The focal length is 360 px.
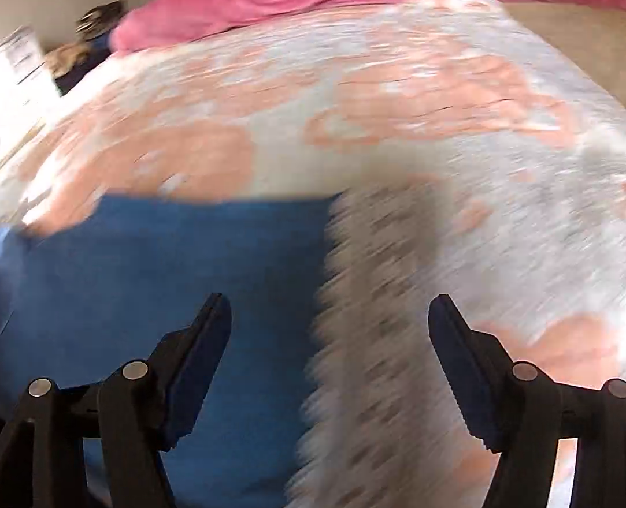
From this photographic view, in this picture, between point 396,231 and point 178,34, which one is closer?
point 396,231

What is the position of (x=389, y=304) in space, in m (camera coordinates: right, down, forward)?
(0.039, 0.026, 0.176)

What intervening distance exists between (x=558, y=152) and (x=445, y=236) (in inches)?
5.33

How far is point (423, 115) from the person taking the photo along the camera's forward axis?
0.956 feet

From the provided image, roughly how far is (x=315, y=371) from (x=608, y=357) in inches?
5.82

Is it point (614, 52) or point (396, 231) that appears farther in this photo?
point (614, 52)

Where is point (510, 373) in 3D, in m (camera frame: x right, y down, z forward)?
(0.046, 0.030, 0.071)

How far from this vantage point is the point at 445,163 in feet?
0.801

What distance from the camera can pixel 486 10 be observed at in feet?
1.518

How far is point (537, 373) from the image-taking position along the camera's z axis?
70mm

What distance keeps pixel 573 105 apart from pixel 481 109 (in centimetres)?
9.8

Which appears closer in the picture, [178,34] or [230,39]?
[230,39]

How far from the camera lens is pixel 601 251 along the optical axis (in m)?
0.156

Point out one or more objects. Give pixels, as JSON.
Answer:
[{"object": "white lace hem", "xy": [368, 351]}]

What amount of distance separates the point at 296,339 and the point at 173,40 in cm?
91.0

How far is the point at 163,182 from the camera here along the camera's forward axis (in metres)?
0.330

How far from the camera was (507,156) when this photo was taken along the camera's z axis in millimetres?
230

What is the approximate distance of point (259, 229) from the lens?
23.3cm
